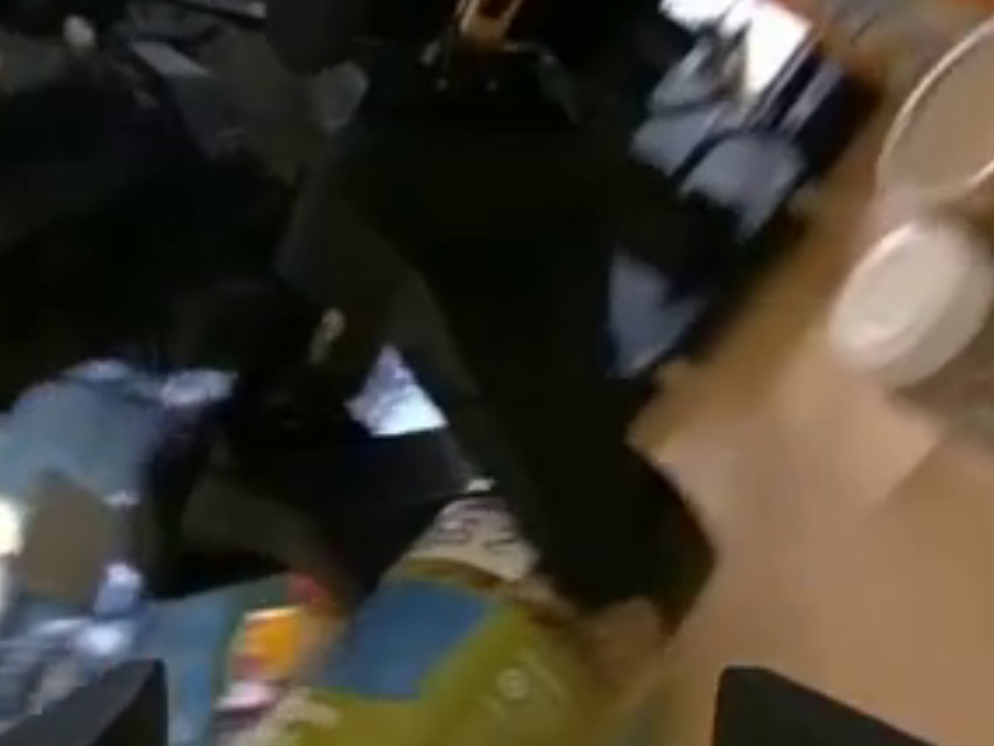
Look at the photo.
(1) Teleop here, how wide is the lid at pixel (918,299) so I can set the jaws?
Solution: 3.8 cm
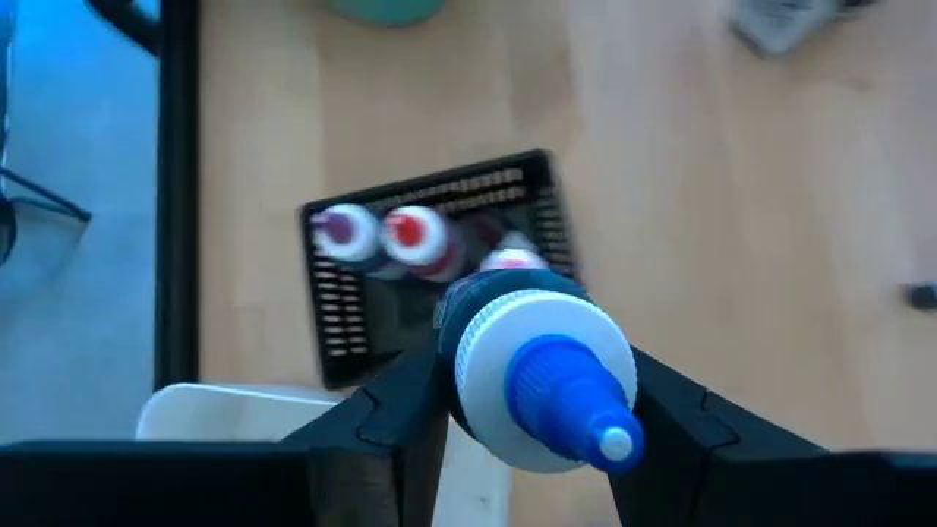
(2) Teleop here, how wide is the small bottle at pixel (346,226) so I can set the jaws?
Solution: 2.6 cm
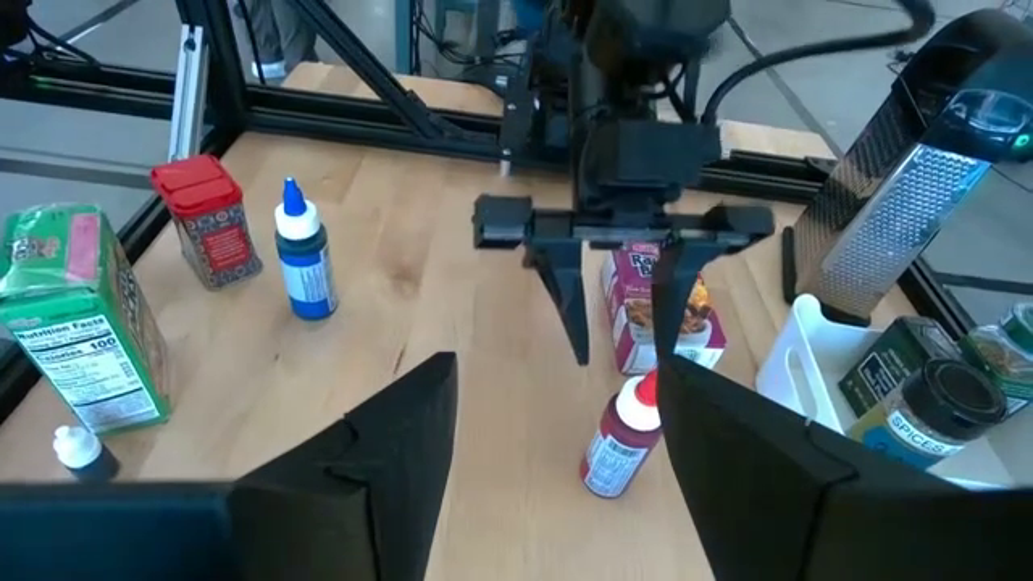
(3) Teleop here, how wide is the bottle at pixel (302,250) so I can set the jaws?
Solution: 3.3 cm
